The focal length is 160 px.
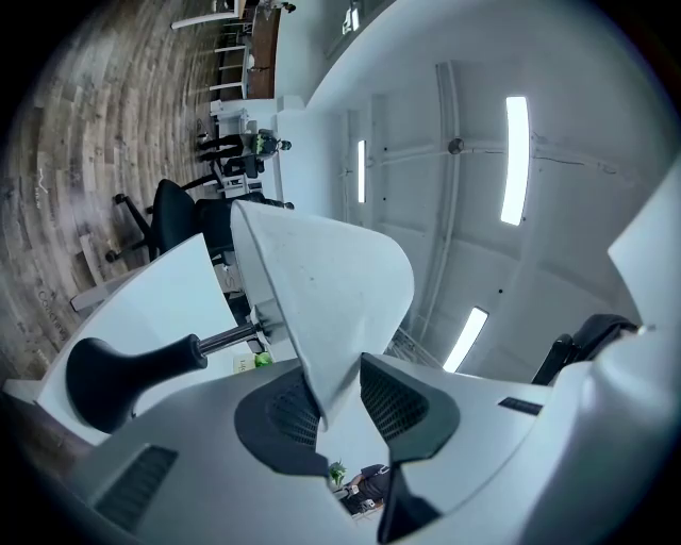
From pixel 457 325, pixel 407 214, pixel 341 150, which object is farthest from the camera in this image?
pixel 341 150

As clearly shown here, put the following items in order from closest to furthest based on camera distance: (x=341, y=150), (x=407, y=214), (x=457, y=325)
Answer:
(x=457, y=325) < (x=407, y=214) < (x=341, y=150)

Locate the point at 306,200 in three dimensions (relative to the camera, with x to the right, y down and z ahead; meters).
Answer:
(-0.819, -1.734, 3.532)

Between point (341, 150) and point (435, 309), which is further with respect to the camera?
point (341, 150)

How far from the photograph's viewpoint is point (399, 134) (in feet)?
7.523

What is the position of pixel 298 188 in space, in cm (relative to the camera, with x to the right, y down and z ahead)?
(-98.8, -194.9, 334.3)

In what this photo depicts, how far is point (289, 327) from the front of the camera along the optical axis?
8.2 centimetres

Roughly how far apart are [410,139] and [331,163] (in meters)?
1.885

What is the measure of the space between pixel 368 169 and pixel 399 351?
3.734 m

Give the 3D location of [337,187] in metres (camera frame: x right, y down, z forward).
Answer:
(-0.102, -2.140, 3.686)

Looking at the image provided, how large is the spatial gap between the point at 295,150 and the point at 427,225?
313.2 centimetres

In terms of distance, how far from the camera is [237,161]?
7.482ft

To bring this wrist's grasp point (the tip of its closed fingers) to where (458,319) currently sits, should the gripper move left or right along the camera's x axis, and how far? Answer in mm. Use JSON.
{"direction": "right", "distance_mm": 1950}

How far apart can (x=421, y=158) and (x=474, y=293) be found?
229.2 centimetres

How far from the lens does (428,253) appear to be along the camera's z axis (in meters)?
2.529

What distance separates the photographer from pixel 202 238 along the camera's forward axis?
0.449 m

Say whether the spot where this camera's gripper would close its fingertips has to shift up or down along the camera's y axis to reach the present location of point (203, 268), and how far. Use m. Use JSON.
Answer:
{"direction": "up", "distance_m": 0.072}

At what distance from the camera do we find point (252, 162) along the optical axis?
230.3 centimetres

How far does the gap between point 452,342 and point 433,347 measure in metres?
0.474

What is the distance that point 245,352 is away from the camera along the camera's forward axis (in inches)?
23.59

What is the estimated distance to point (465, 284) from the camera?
2.152 meters

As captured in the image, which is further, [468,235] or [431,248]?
[431,248]

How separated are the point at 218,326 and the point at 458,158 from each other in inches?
115.09

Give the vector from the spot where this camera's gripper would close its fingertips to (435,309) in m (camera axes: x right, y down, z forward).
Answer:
(1.717, 0.586, 2.582)

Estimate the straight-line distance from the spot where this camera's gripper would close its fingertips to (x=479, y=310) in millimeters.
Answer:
2008

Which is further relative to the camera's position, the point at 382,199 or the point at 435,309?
the point at 382,199

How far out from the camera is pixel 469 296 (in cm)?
211.8
